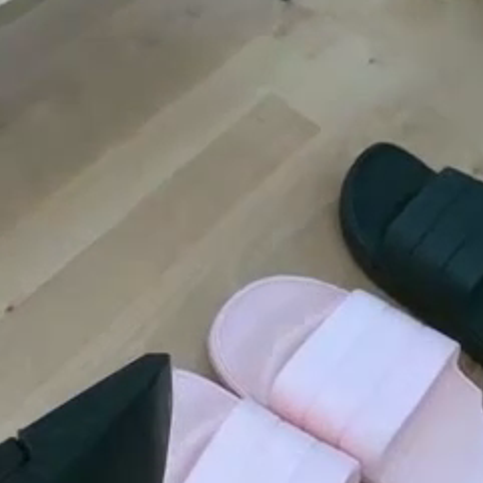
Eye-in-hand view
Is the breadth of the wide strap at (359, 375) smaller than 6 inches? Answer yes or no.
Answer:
yes
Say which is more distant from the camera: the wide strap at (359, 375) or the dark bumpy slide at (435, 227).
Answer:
the dark bumpy slide
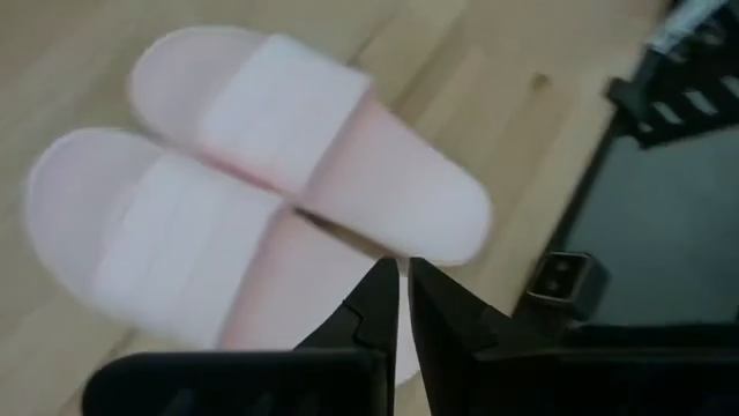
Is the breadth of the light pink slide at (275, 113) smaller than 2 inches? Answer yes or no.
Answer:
no
